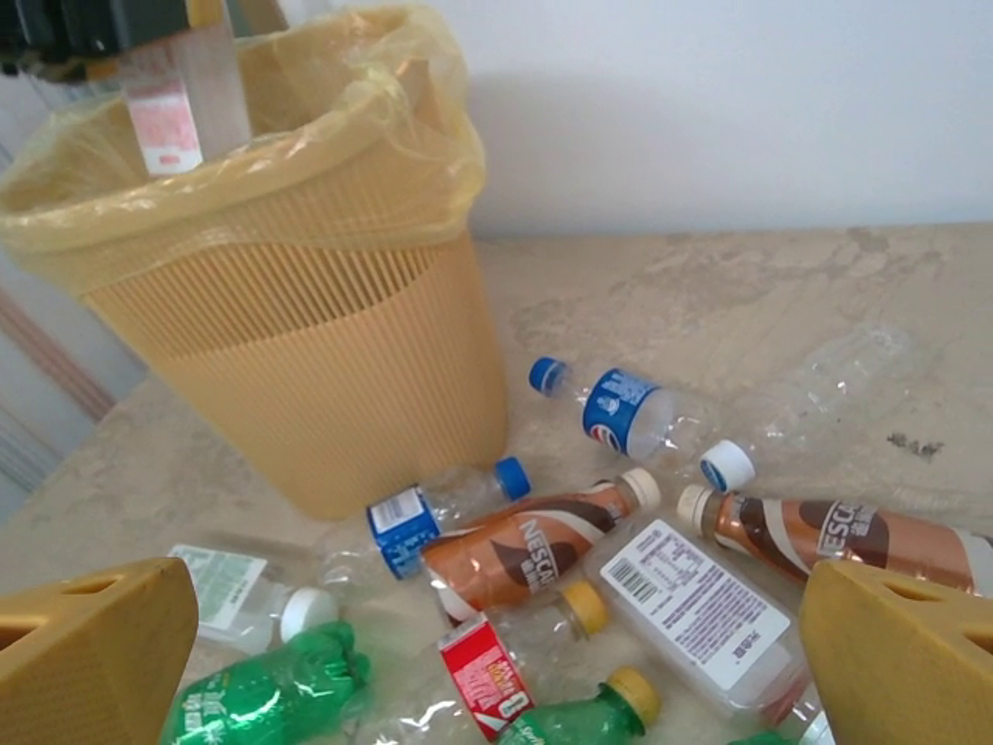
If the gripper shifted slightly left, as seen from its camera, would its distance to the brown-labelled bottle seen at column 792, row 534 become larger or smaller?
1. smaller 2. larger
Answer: 2
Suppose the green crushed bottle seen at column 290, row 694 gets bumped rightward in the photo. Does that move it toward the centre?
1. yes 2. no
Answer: 1
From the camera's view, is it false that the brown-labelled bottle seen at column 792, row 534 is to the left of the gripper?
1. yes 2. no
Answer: 1
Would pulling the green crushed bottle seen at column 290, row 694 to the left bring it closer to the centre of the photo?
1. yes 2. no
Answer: 2
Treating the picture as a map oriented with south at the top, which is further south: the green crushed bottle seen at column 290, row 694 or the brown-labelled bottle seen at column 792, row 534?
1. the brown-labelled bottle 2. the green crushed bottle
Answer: 1
